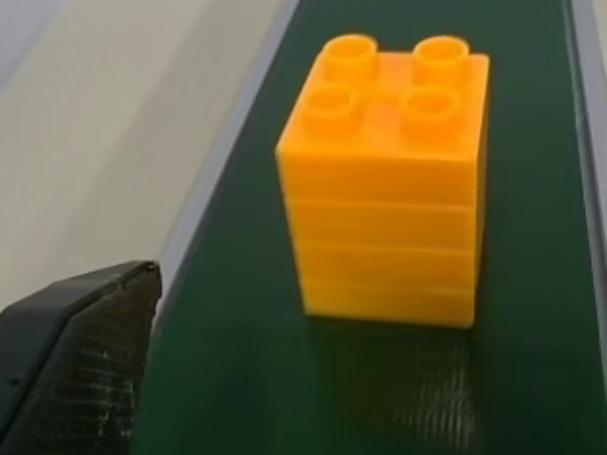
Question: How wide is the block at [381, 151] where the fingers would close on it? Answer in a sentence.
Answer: A grasp on the block at [381, 151] requires a jaw opening of about 2.9 cm.

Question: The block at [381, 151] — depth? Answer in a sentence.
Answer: The camera is separated from the block at [381, 151] by 10.7 cm.

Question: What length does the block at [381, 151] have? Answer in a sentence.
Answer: The longest measurement of the block at [381, 151] is around 4.3 cm.

